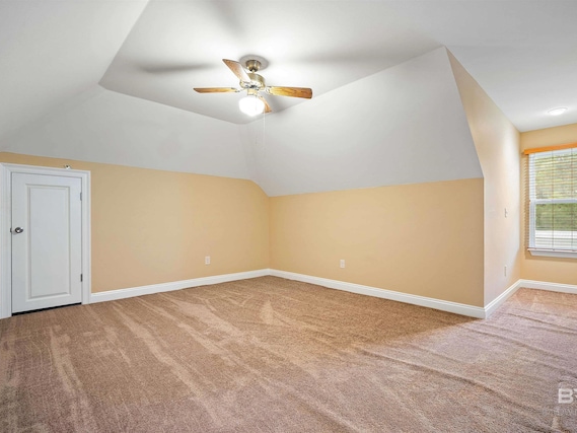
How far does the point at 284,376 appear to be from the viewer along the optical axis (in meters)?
2.03

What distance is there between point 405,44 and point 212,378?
2.88 m

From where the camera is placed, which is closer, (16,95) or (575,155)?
(16,95)

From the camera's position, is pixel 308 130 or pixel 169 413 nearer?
pixel 169 413

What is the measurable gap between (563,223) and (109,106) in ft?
20.2

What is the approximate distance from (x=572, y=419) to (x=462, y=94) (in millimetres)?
2491

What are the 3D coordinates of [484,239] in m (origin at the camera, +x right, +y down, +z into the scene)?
(2.11, 0.25, 3.07)

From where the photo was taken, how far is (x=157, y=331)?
2.94 meters

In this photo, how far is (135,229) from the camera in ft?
14.2

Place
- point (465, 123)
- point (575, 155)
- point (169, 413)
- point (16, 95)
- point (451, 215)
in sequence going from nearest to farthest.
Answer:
1. point (169, 413)
2. point (16, 95)
3. point (465, 123)
4. point (451, 215)
5. point (575, 155)

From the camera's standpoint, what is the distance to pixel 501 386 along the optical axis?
182 centimetres

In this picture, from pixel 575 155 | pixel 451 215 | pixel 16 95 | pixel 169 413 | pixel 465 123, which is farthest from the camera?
pixel 575 155

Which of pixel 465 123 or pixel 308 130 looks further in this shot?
pixel 308 130

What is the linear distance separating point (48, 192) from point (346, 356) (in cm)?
395

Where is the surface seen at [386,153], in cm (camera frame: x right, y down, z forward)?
(122, -78, 359)

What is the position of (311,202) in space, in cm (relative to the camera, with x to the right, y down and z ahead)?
(41, -24, 503)

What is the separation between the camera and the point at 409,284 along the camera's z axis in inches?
145

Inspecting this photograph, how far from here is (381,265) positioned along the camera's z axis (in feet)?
13.1

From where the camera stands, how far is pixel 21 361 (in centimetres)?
236

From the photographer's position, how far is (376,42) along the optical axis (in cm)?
227

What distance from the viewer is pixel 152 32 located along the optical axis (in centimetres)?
221

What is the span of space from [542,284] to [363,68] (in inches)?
163

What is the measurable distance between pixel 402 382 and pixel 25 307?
4.19 meters
